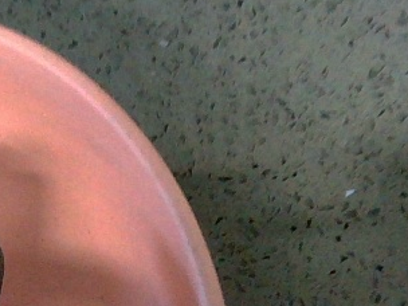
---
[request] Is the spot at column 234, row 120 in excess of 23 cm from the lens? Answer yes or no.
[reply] no
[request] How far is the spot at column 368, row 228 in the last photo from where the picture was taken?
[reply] about 14 cm
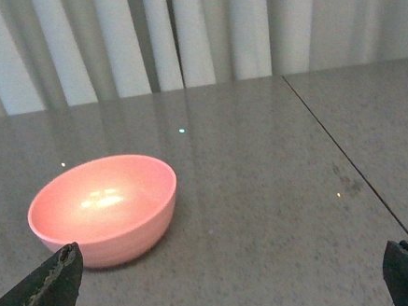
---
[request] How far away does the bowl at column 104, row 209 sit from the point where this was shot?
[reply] about 39 cm
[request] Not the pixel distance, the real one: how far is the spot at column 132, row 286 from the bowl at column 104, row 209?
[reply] about 11 cm
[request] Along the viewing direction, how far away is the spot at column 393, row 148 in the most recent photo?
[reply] about 44 cm
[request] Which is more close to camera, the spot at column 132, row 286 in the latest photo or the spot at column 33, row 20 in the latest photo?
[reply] the spot at column 132, row 286 in the latest photo
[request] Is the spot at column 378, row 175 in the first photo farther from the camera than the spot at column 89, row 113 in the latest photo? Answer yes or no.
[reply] no
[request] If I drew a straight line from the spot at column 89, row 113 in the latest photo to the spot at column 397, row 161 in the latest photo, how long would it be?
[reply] about 50 cm
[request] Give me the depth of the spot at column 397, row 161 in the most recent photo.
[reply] about 42 cm
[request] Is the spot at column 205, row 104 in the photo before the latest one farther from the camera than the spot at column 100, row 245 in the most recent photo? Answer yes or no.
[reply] no
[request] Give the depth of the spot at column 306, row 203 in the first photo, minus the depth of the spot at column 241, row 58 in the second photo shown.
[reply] -58 cm
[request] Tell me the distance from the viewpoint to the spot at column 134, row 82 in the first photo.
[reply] about 15 cm
